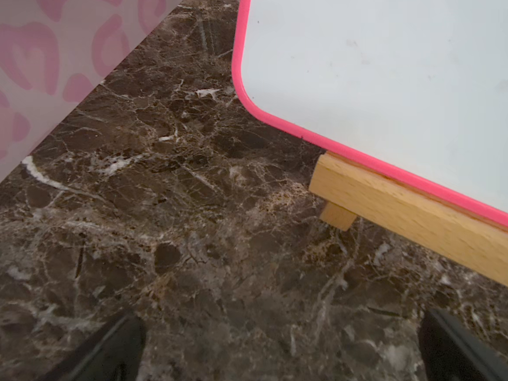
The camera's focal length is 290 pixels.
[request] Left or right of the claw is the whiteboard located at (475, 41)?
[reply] Right
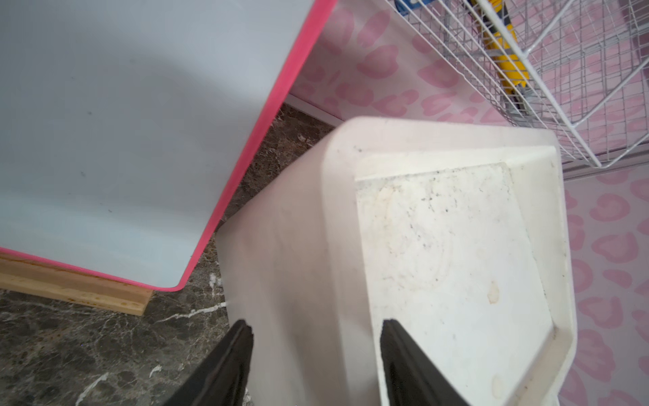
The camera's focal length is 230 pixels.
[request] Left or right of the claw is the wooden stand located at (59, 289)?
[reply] Left
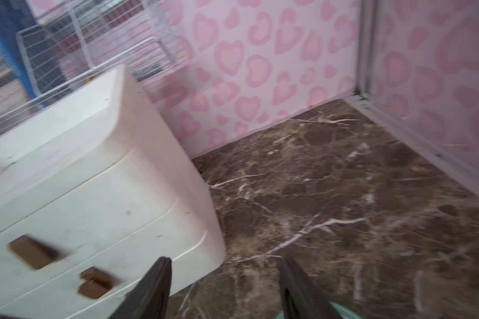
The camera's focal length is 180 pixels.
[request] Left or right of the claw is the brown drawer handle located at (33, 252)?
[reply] Left
